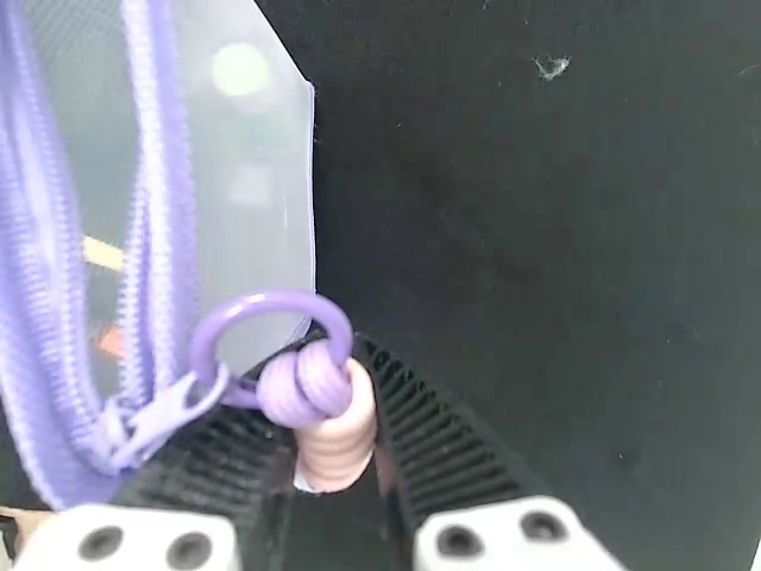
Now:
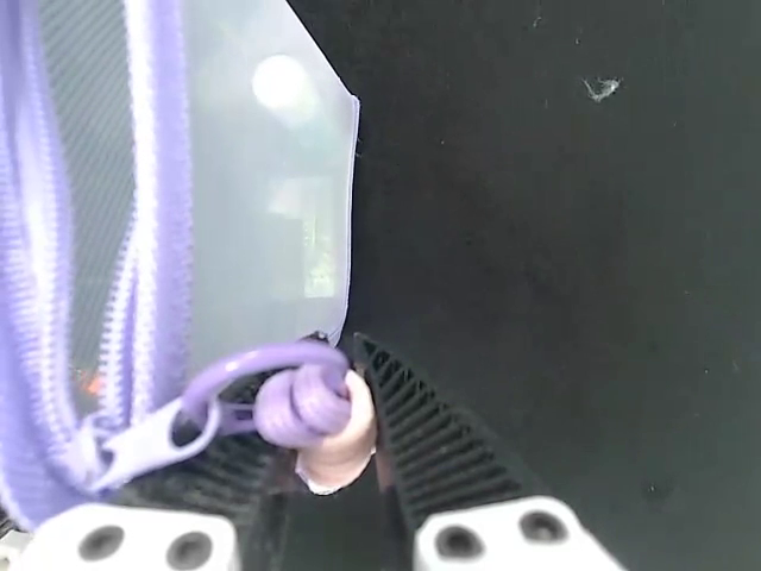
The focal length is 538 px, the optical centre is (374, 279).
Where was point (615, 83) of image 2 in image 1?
[565, 62]
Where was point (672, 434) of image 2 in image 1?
[637, 404]
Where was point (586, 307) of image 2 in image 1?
[548, 283]
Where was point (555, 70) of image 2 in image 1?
[506, 52]
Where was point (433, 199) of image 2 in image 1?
[392, 182]
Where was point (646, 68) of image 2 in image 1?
[594, 47]
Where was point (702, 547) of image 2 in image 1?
[673, 513]
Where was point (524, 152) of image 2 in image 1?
[480, 134]
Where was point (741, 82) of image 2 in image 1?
[687, 58]
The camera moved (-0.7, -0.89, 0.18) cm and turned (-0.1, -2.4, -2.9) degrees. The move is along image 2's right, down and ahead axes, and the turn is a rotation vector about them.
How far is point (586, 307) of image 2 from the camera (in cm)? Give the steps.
Match in image 1: (548, 283)
Lens distortion: small
With the camera's turn undone = (548, 283) rotated by (0.1, 2.4, 2.9) degrees = (573, 292)
Parallax in y = 292 - 307 = -15 px
Pixels from centre = 292 - 279 = 13 px
Depth = (focal length * move down - pixels from centre * move ahead) / parallax = (538 * (-0.89) - 13 * 0.18) / (-15) = (-478.82 - 2.34) / (-15) = -481.16 / (-15) = 32.1 cm
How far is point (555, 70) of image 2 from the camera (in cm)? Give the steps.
Match in image 1: (506, 52)
Lens distortion: small
With the camera's turn undone = (506, 52) rotated by (0.1, 2.4, 2.9) degrees = (542, 56)
Parallax in y = 56 - 70 = -14 px
Pixels from centre = 56 - 279 = -223 px
Depth = (focal length * move down - pixels from centre * move ahead) / parallax = (538 * (-0.89) - (-223) * 0.18) / (-14) = (-478.82 - (-40.14)) / (-14) = -438.68 / (-14) = 31.3 cm
